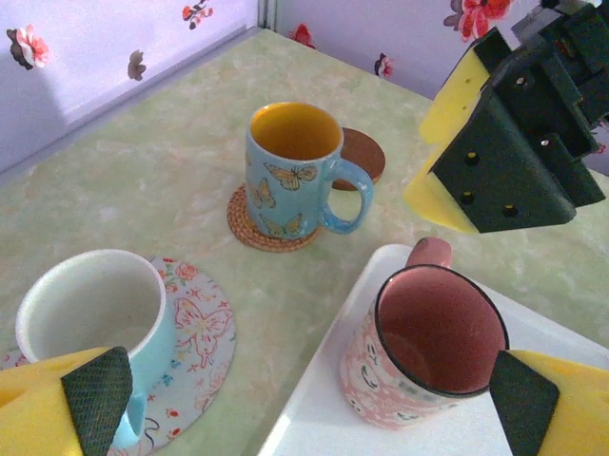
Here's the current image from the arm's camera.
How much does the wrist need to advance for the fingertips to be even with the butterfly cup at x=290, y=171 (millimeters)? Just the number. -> 225
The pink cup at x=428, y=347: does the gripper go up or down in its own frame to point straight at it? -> down
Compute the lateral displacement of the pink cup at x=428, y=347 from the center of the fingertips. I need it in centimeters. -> 10.1 to the right
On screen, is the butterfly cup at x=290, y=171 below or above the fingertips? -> Above
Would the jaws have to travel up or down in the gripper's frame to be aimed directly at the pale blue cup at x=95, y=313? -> down
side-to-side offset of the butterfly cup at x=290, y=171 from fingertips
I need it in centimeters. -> 1.7 to the left
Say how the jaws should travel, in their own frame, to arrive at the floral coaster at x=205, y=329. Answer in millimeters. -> 93 to the left; 168 down; 175 forward
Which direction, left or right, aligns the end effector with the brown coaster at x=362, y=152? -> right
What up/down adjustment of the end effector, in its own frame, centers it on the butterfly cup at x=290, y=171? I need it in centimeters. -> 3.8 down
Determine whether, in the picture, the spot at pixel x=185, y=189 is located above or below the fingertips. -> Above
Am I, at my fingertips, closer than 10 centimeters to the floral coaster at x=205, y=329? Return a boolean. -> False
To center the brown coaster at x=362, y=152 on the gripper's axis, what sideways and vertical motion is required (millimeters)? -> 67 to the right; 81 down
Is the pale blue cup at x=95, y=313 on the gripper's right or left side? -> left
